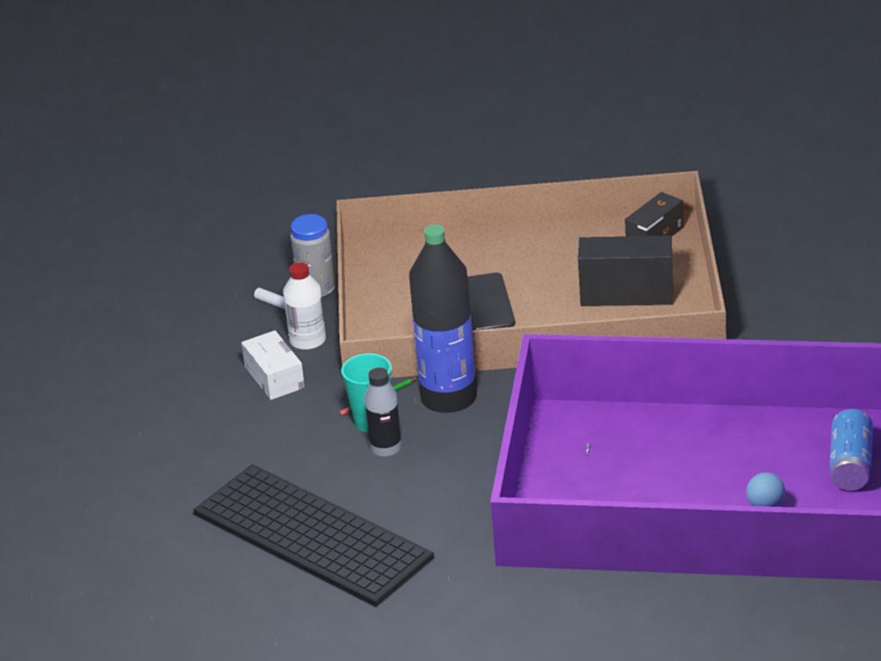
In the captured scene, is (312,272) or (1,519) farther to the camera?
(312,272)

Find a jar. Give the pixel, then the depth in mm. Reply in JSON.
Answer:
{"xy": [851, 449], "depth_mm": 4400}

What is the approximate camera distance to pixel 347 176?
5198mm

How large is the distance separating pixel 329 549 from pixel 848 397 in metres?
0.830

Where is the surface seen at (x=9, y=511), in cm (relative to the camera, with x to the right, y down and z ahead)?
(-64.7, 27.2, 452.4)

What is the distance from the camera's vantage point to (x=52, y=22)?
18.686ft

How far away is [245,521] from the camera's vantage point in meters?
4.440

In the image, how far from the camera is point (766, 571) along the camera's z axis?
4.280m

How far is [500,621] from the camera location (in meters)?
4.247

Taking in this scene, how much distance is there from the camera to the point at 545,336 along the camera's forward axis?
4.581 metres

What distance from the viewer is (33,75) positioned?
18.193 ft

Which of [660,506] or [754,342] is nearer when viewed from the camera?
[660,506]

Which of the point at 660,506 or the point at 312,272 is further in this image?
the point at 312,272

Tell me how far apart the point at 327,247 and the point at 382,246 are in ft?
0.568

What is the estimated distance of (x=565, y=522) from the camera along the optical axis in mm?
4276

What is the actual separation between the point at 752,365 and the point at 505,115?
0.949m

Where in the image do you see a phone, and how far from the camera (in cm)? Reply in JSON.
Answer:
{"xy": [489, 302], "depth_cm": 484.9}

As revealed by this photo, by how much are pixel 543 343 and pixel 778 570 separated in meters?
0.548

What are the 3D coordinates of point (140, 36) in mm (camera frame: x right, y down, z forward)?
(-560, -548, 5631)
